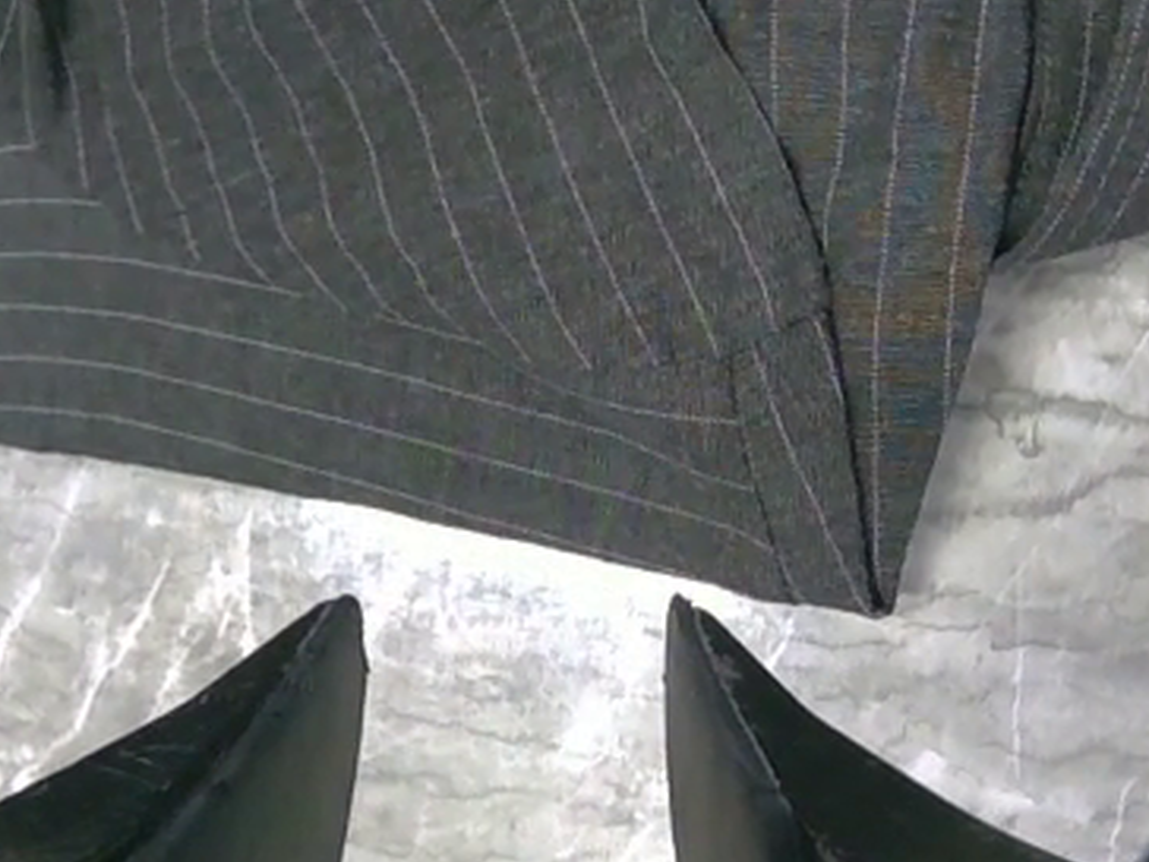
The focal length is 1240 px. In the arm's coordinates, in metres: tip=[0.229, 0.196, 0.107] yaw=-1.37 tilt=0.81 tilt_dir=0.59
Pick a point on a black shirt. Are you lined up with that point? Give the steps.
Black shirt: at (310, 146)
Spot straight below the gripper: (712, 520)
Offset right in the picture ≈ -0.080 m
Offset up in the picture ≈ 0.071 m
Picture right, in the arm's axes = (cos(yaw), sin(yaw)) = (cos(-1.37), sin(-1.37)) = (0.199, -0.980)
Picture up, in the arm's axes = (-sin(yaw), cos(yaw)) = (0.980, 0.199)
Move = offset right × picture right + offset up × picture up = -0.080 × (0.199, -0.980) + 0.071 × (0.980, 0.199) = (0.054, 0.093) m
New position = tip + move = (0.229, 0.196) + (0.054, 0.093) = (0.283, 0.289) m
Distance to move = √(0.054² + 0.093²) = 0.108 m
Lined up (within 0.02 m)? 0.108 ≥ 0.02, so no
